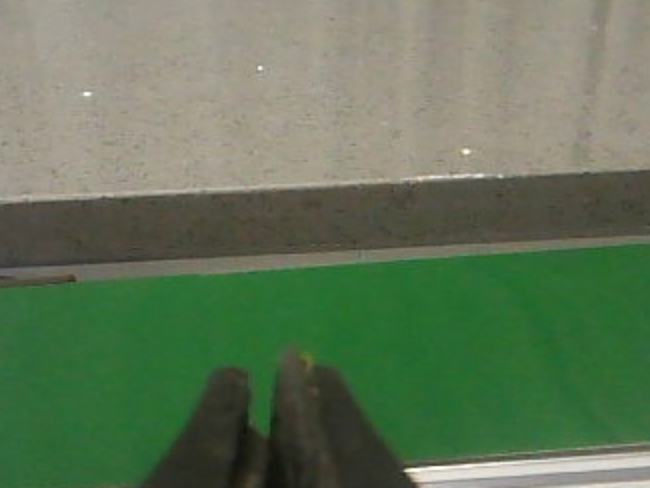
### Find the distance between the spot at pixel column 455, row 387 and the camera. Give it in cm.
42.1

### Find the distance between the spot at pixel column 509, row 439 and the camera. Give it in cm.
39.4

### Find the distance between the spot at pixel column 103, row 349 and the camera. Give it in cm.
44.3

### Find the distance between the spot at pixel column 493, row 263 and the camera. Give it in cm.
50.5

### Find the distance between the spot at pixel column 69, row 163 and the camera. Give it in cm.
55.8

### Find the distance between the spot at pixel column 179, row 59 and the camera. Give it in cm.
71.7

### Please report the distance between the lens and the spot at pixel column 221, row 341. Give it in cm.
44.8

